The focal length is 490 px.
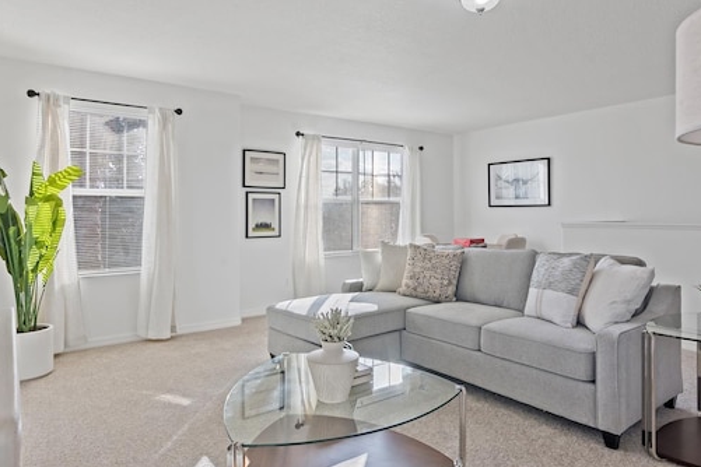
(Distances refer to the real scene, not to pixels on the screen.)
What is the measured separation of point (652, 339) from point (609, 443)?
0.57 m

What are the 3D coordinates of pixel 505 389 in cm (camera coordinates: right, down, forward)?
(93, 93, 299)

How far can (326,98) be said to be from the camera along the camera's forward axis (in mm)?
5245

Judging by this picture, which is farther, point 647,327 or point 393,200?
point 393,200

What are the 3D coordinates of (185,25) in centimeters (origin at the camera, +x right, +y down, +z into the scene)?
(-110, -139, 324)

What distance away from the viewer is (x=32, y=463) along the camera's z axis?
2362mm

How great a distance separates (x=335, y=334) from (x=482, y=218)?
5.47 m

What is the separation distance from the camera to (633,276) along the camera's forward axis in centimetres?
278

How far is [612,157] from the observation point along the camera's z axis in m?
5.65

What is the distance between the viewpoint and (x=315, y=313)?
360cm

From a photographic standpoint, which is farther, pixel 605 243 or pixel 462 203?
pixel 462 203

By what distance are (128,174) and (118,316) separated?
1317 mm

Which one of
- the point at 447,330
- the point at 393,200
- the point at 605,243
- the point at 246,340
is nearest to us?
the point at 447,330

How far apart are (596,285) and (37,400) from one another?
3.52m

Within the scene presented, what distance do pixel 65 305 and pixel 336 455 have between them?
2.97 meters

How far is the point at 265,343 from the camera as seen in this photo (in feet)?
14.7

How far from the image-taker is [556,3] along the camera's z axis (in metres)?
2.91

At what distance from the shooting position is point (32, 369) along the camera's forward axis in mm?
3533

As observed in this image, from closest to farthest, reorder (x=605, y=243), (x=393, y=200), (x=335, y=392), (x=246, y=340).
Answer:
(x=335, y=392), (x=246, y=340), (x=605, y=243), (x=393, y=200)

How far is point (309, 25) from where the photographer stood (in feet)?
10.6

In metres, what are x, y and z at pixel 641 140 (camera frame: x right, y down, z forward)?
(3.18, -1.02, 5.37)

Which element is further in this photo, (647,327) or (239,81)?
(239,81)

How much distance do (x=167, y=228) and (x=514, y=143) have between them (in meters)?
4.66
